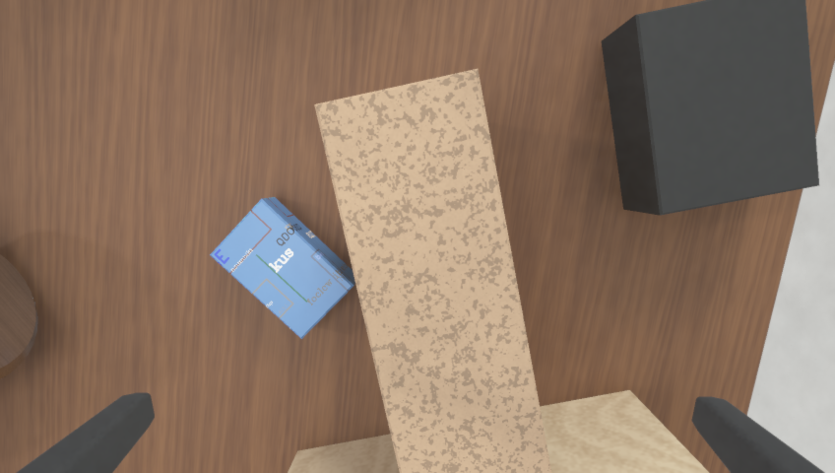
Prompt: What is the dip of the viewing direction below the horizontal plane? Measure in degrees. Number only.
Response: 82

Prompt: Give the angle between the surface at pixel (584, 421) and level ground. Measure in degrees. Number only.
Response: 90

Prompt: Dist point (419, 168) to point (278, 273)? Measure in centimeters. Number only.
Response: 10

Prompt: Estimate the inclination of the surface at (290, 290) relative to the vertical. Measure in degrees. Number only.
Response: 90

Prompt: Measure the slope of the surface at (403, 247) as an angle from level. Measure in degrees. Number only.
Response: 0

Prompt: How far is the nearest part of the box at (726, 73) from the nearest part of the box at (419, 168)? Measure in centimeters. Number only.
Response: 7

